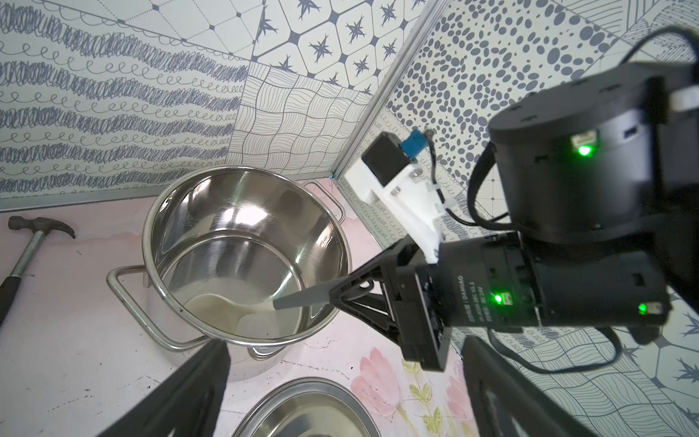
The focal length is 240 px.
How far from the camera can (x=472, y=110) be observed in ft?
1.90

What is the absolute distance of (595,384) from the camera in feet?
1.65

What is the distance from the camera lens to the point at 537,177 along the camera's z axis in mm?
114

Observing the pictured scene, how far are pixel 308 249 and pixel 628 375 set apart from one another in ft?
2.15

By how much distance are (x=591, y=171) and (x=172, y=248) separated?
487 millimetres

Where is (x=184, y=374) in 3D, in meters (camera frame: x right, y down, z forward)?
(-0.049, 0.046, 0.075)

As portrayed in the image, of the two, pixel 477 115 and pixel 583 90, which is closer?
pixel 583 90

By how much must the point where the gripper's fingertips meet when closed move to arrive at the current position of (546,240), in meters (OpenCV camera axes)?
(0.103, -0.037, 0.030)

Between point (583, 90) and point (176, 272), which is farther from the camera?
point (176, 272)

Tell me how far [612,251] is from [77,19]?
1.715ft

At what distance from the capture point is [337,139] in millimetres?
762

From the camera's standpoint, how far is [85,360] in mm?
293

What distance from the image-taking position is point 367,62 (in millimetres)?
605

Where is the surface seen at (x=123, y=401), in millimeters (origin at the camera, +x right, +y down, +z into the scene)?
(-262, 210, 289)

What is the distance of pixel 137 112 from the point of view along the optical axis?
38.4 centimetres

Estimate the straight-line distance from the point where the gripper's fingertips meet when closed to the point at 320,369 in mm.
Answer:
390

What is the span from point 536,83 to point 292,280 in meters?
0.62

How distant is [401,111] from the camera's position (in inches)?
27.58

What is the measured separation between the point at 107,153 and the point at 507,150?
21.64 inches

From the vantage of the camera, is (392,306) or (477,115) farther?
(477,115)

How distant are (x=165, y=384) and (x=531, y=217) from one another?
0.539 ft

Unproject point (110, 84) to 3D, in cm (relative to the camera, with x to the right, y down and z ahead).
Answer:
(-32.8, -16.8, 34.1)

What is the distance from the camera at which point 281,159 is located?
26.42 inches

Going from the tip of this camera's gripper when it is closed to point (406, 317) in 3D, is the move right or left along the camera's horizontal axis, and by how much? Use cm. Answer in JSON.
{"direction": "right", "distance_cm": 3.9}

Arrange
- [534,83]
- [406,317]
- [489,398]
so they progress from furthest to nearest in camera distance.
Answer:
[534,83] → [406,317] → [489,398]

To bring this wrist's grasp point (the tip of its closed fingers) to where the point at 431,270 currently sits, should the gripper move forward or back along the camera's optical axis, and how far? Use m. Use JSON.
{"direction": "forward", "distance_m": 0.072}

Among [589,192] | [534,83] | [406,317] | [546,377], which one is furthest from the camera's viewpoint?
[546,377]
